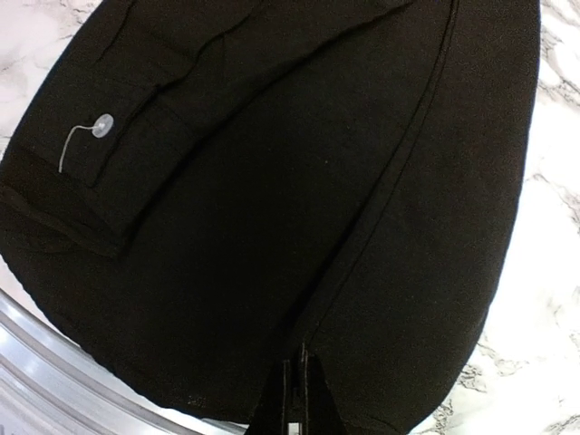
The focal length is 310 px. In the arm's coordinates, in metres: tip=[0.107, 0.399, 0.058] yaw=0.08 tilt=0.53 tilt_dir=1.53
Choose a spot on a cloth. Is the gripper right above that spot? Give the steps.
Cloth: at (273, 227)
Going straight down, the gripper lands at: (279, 340)
Error right in the picture ≈ -0.002 m
Error up in the picture ≈ 0.049 m
Picture right, in the arm's axes = (cos(yaw), sin(yaw)) = (cos(0.08), sin(0.08)) = (0.997, 0.080)
Picture up, in the arm's axes = (-sin(yaw), cos(yaw)) = (-0.080, 0.997)
Move = error right × picture right + error up × picture up = -0.002 × (0.997, 0.080) + 0.049 × (-0.080, 0.997) = (-0.006, 0.049) m
New position = tip + move = (0.107, 0.399) + (-0.006, 0.049) = (0.101, 0.448) m
Distance to move = √((-0.006)² + 0.049²) = 0.049 m
Lined up (within 0.02 m)? 0.049 ≥ 0.02, so no
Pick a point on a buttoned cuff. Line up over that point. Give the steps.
Buttoned cuff: at (102, 125)
Going straight down, the gripper lands at: (279, 340)
Error right in the picture ≈ -0.079 m
Error up in the picture ≈ 0.095 m
Picture right, in the arm's axes = (cos(yaw), sin(yaw)) = (cos(0.08), sin(0.08)) = (0.997, 0.080)
Picture up, in the arm's axes = (-sin(yaw), cos(yaw)) = (-0.080, 0.997)
Move = error right × picture right + error up × picture up = -0.079 × (0.997, 0.080) + 0.095 × (-0.080, 0.997) = (-0.086, 0.088) m
New position = tip + move = (0.107, 0.399) + (-0.086, 0.088) = (0.021, 0.487) m
Distance to move = √((-0.086)² + 0.088²) = 0.123 m
Lined up before the move (within 0.02 m)? 0.123 ≥ 0.02, so no
